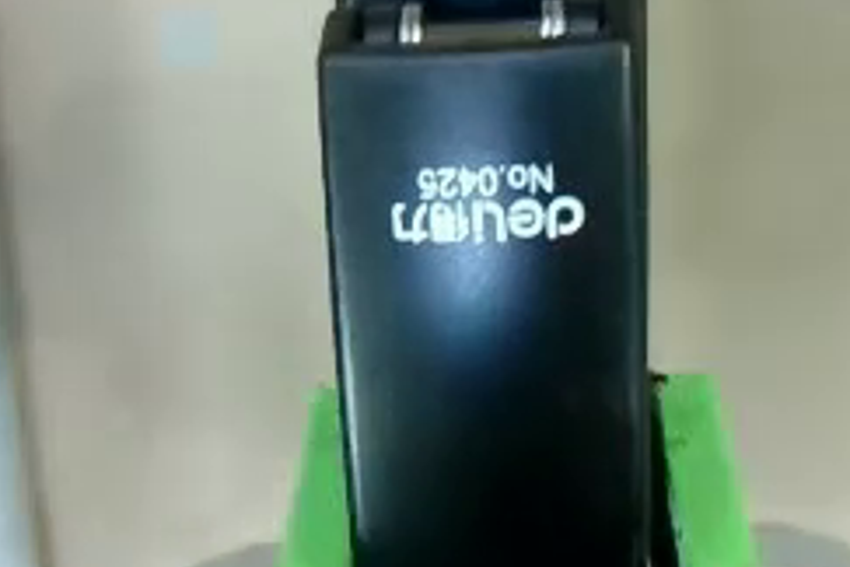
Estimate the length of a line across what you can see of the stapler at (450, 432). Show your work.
Real size ≈ 2.7 cm
Edges: (339, 434), (650, 429)
Apparent size = √((650 - 339)² + (434 - 429)²) = 311 px
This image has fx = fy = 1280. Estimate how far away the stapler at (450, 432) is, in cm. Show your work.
Depth = focal length × real size / apparent size = 1280 × 2.7 / 311 = 11.1 cm
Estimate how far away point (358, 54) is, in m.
0.105
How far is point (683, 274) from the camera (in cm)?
20.3
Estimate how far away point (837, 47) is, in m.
0.184
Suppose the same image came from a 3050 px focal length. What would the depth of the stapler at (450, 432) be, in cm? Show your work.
Depth = focal length × real size / apparent size = 3050 × 2.7 / 311 = 26.5 cm
